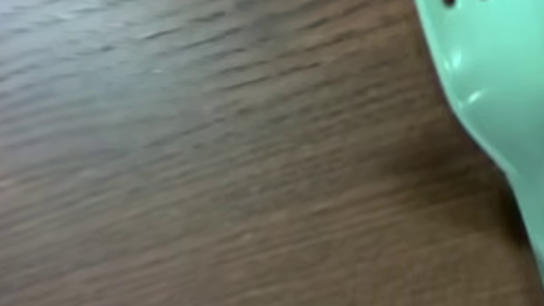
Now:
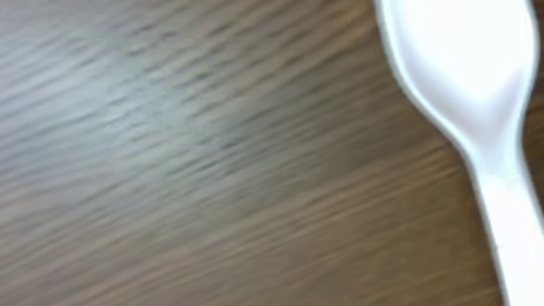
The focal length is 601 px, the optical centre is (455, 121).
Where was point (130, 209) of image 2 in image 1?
[208, 161]
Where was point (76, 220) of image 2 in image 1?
[132, 169]
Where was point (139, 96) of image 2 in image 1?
[240, 15]
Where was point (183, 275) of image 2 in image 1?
[269, 247]
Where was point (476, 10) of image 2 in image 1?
out of view
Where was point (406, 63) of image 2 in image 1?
out of view
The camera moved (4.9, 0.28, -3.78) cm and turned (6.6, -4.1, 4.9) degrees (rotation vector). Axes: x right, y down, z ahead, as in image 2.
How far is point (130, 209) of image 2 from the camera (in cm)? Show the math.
Match in image 1: (208, 161)
Lens distortion: small
Without the rotation = (208, 161) rotated by (-6.6, 4.1, -4.9) degrees = (261, 248)
Disparity in x = 261 - 130 = 131 px
Pixels from centre = 261 - 455 = -194 px
Depth = (focal length · move right - pixels from centre · move ahead) / disparity = (601 · 4.9 - (-194) · (-3.78)) / 131 = (2944.9 - 733.32) / 131 = 2211.58 / 131 = 16.9 cm
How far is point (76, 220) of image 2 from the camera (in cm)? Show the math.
Match in image 1: (132, 169)
Lens distortion: small
Without the rotation = (132, 169) rotated by (-6.6, 4.1, -4.9) degrees = (188, 262)
Disparity in x = 188 - 76 = 112 px
Pixels from centre = 188 - 455 = -267 px
Depth = (focal length · move right - pixels from centre · move ahead) / disparity = (601 · 4.9 - (-267) · (-3.78)) / 112 = (2944.9 - 1009.26) / 112 = 1935.64 / 112 = 17.3 cm
